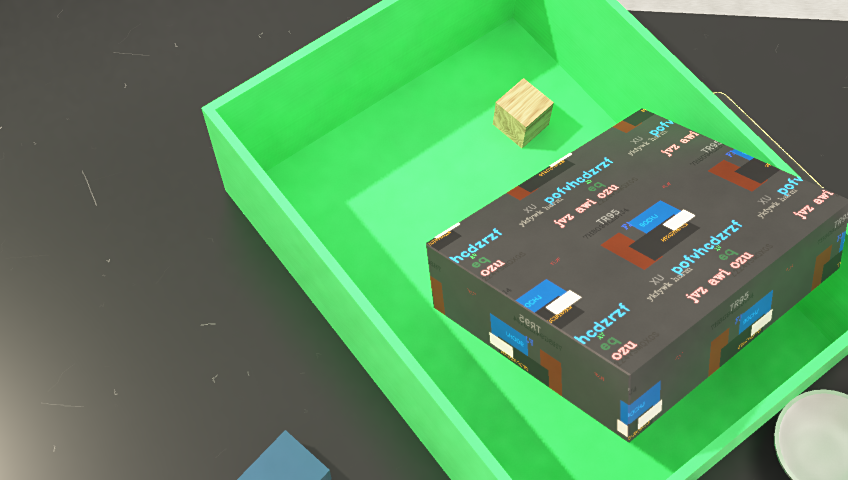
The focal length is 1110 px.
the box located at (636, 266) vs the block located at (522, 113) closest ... The box
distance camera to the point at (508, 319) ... 69.4 cm
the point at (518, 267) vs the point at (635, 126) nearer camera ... The point at (518, 267)
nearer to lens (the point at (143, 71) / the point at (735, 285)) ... The point at (735, 285)
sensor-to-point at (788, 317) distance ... 84.8 cm
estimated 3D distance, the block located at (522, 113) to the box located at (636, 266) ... 23.4 cm
